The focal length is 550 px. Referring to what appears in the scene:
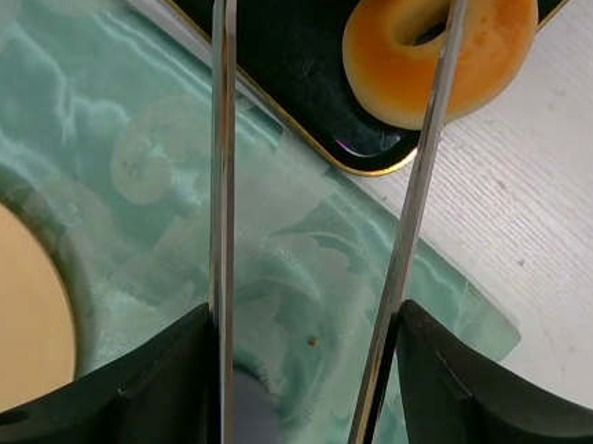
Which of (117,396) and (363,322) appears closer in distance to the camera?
(117,396)

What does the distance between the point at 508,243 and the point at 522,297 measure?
0.032m

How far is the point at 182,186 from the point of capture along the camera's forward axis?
1.027 ft

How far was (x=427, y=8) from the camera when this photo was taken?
25.9 centimetres

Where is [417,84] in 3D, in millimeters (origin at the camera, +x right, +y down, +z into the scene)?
(55, -63, 248)

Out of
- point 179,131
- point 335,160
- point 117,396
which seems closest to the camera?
point 117,396

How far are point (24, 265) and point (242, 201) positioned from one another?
5.12 inches

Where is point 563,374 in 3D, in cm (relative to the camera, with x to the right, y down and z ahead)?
(15.6, 8.9, 30.5)

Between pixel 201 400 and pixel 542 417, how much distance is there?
0.076 meters

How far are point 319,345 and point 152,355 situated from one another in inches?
8.67

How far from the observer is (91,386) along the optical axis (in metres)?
0.090

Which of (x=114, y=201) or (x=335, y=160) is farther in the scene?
(x=114, y=201)

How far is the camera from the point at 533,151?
0.296 m

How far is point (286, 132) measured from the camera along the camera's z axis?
299 mm

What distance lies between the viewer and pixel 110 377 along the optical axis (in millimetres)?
93

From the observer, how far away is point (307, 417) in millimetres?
318

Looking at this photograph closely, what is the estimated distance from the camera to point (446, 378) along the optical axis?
0.088 meters

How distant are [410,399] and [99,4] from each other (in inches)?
11.01

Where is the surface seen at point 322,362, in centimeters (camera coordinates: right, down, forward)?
(1.5, 8.2, 31.5)

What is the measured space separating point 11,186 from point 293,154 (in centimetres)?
16.5

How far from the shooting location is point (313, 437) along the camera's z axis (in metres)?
0.318

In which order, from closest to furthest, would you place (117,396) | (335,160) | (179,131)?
(117,396) < (335,160) < (179,131)

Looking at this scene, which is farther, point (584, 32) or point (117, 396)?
point (584, 32)
